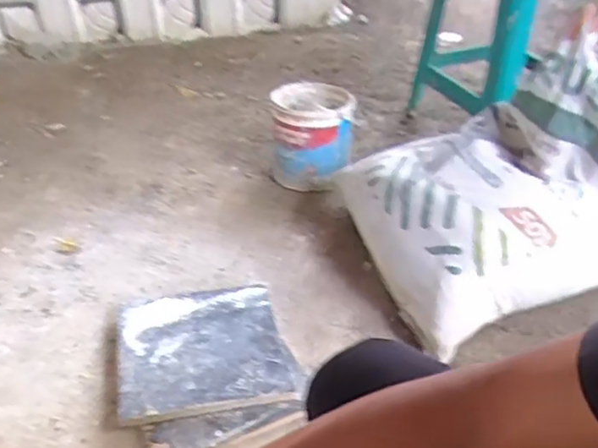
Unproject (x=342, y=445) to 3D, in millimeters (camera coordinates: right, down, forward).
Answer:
(27, 138, 381)

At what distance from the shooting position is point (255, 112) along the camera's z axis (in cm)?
159.7

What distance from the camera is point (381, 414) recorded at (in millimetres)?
378

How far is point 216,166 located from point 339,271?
0.433 m

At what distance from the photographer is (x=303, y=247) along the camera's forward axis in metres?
1.168

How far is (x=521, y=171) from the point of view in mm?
1014

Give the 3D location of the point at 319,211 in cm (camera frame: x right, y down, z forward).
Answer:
(4.3, -2.6, 128.5)

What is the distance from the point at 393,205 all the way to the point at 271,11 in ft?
4.012

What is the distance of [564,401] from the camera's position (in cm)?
32.5

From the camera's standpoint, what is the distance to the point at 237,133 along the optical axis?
5.060 ft

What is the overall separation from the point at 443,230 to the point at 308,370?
1.005 feet

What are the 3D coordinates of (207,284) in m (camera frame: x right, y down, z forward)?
(-0.163, 0.108, 1.090)

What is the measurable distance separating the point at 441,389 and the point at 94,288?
2.698ft

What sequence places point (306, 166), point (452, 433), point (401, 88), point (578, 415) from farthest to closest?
point (401, 88) > point (306, 166) > point (452, 433) > point (578, 415)

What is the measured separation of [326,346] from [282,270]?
0.187m

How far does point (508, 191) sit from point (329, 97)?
53.1 cm

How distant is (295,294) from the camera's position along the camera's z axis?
1100 millimetres

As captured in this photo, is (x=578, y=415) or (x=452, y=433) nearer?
(x=578, y=415)

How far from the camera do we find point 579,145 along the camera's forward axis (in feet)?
3.299

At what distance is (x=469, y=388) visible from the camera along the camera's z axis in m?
0.363

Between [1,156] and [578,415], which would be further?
[1,156]

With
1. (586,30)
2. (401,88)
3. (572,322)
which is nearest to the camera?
(586,30)

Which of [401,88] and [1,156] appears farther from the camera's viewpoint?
[401,88]
